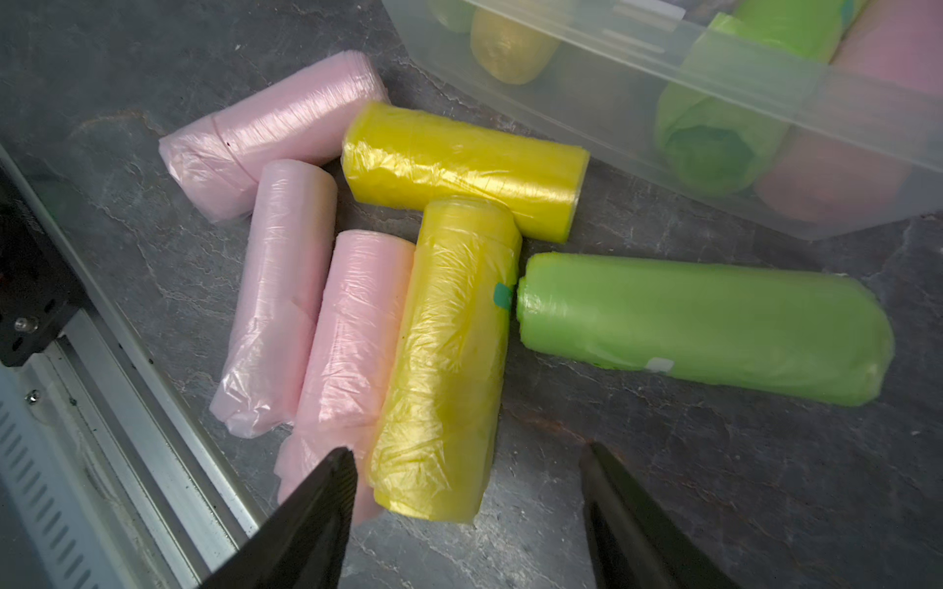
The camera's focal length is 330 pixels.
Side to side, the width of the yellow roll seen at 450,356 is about 5.2 cm.
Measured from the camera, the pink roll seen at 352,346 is 16.5 cm away.
